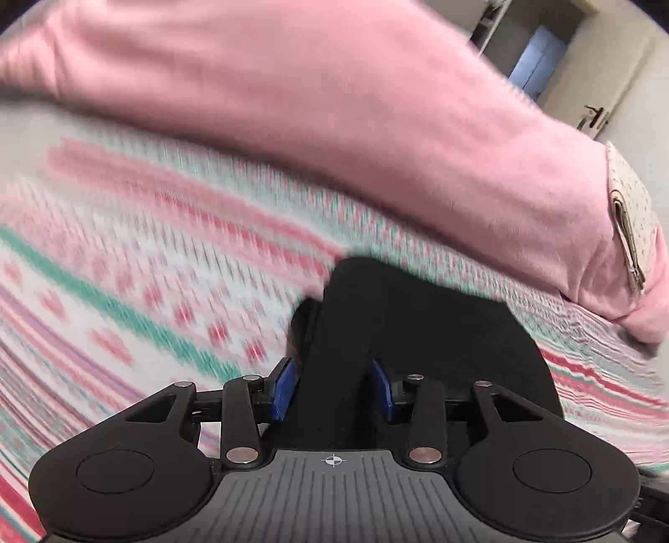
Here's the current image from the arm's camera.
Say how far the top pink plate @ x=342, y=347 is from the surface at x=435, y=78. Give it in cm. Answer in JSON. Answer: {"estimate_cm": null}
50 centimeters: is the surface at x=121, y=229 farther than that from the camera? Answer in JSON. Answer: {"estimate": false}
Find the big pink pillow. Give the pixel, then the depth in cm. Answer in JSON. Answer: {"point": [335, 105], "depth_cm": 28.6}
